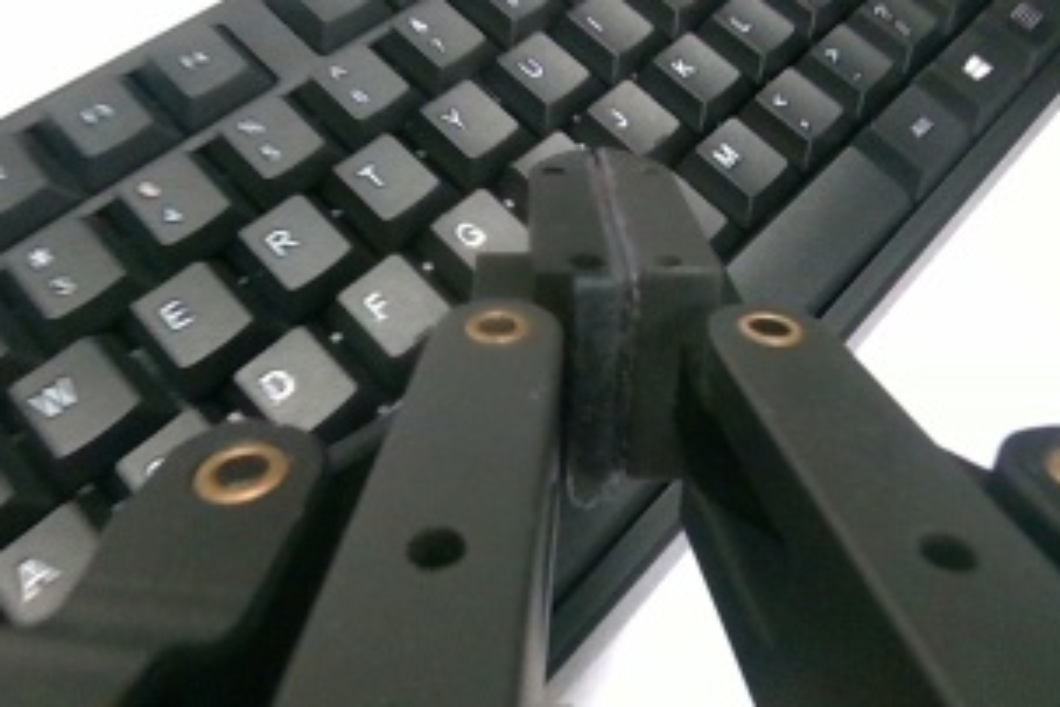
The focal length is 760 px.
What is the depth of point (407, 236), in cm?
12.7
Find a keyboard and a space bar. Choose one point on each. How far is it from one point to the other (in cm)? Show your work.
Keyboard: at (176, 257), depth ≈ 11.9 cm
Space bar: at (823, 236), depth ≈ 13.6 cm
Gap across the image ≈ 10.8 cm
Depth gap = 13.6 - 11.9 = 1.7 cm
Distance = √(gap across the image² + depth gap²) = √(10.8² + 1.7²) = 10.9 cm
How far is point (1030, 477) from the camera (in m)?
0.060
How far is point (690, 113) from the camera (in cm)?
14.5
